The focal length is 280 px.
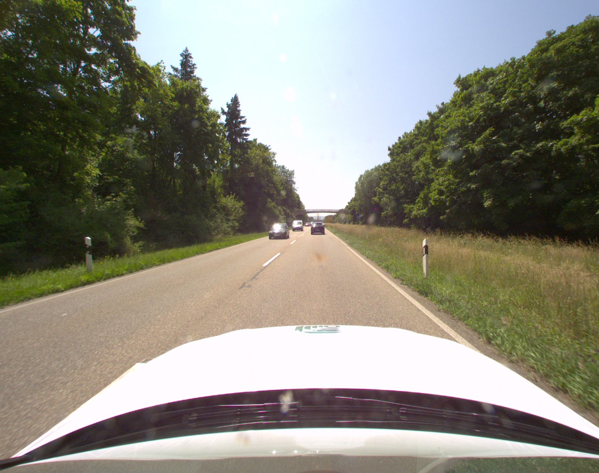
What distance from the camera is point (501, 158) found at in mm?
16696

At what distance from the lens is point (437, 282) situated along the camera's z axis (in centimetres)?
612

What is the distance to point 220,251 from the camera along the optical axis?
626 inches

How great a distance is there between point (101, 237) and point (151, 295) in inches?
344

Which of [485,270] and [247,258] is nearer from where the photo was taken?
[485,270]

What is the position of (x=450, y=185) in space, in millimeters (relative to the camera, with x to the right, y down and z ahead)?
(12670, -4172, 22234)

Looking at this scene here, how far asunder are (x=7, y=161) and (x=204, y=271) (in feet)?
38.4

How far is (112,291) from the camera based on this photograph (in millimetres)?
6638

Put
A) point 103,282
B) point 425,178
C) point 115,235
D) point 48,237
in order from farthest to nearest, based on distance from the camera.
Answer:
point 425,178 → point 115,235 → point 48,237 → point 103,282

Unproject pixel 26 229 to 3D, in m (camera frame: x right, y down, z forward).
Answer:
(-10.97, -0.33, 11.76)

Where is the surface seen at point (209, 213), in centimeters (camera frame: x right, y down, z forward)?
(-967, -255, 3049)

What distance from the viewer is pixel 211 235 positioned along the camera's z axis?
2803cm

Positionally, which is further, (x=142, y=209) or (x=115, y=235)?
(x=142, y=209)

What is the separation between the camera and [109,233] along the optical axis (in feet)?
44.5

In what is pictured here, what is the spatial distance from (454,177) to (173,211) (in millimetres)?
24432

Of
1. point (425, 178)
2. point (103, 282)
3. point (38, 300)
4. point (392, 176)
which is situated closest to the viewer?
point (38, 300)

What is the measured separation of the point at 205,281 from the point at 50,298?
306 cm

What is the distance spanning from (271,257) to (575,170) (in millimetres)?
17320

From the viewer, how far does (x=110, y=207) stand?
15.0 metres

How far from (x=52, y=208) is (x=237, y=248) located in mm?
8686

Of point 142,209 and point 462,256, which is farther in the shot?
point 142,209

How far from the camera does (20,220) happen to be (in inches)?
415

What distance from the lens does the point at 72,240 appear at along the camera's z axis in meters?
12.0
